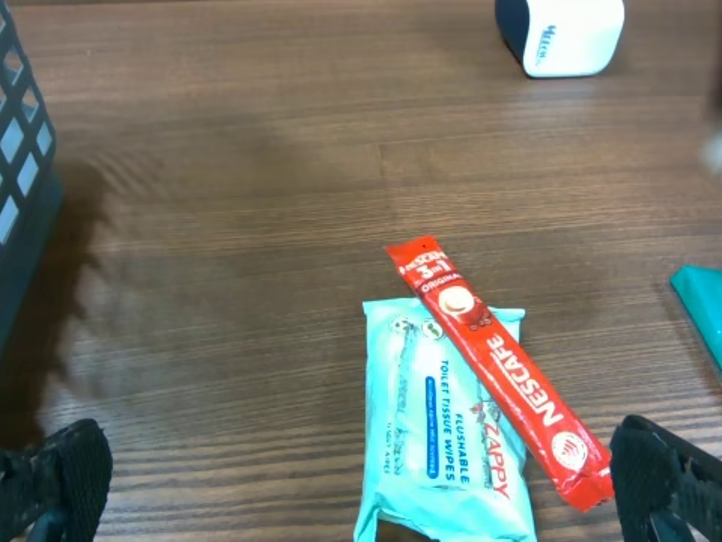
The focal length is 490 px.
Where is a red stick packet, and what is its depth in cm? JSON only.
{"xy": [569, 452], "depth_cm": 19.9}
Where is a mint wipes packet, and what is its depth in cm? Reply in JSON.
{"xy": [445, 488], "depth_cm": 18.8}
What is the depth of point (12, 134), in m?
0.25
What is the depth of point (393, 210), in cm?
33.5
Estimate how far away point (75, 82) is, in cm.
42.4
